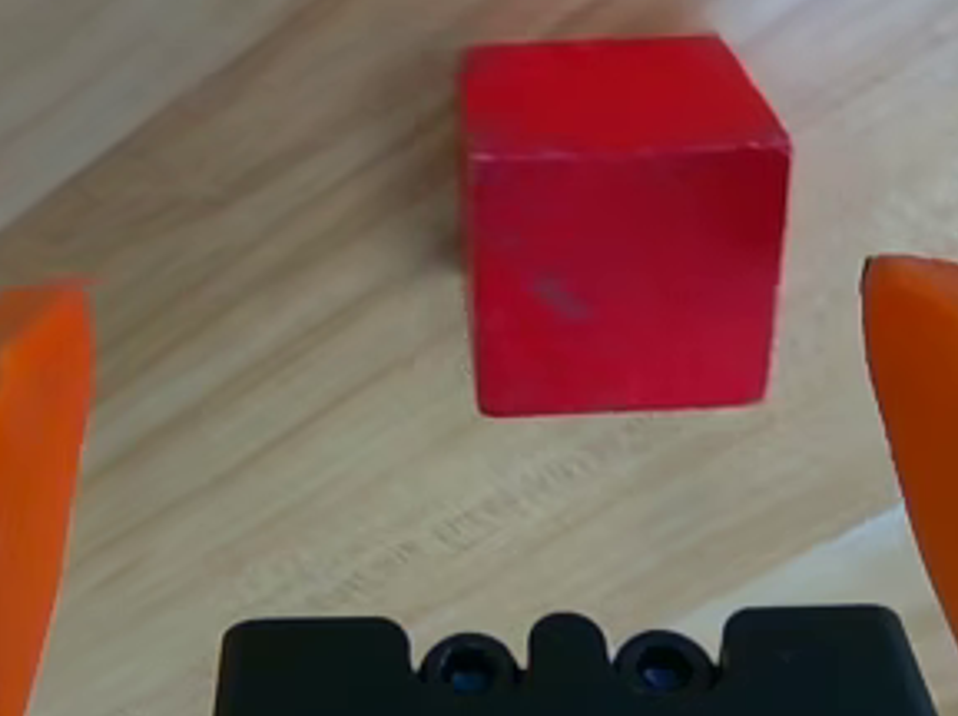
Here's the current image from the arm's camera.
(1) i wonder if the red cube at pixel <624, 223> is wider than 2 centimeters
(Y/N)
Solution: Y
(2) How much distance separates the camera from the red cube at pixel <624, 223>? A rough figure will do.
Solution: approximately 17 centimeters
